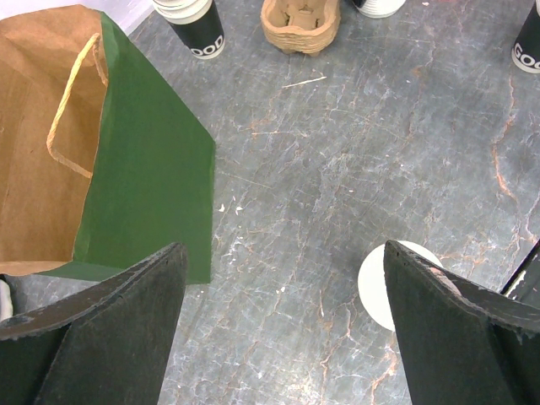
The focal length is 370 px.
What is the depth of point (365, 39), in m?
0.57
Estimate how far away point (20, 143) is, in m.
0.34
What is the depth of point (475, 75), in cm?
53.0
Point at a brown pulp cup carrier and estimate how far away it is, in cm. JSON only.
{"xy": [301, 21], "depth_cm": 54.8}
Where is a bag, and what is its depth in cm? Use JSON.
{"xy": [78, 176], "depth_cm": 41.1}
